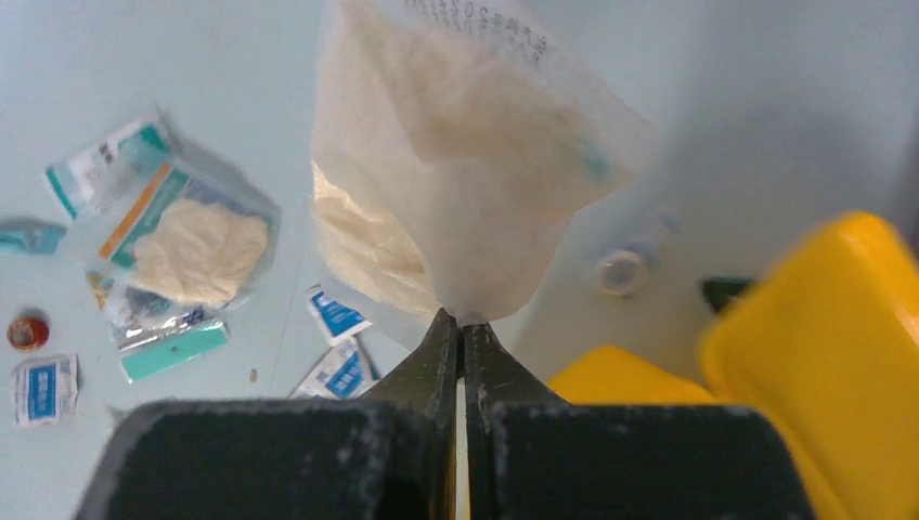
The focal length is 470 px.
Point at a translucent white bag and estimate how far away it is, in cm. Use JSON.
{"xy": [477, 138], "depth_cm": 12.9}
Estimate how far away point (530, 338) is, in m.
0.367
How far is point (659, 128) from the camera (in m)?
0.364
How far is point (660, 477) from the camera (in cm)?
3.1
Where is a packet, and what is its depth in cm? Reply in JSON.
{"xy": [42, 376], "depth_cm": 35.9}
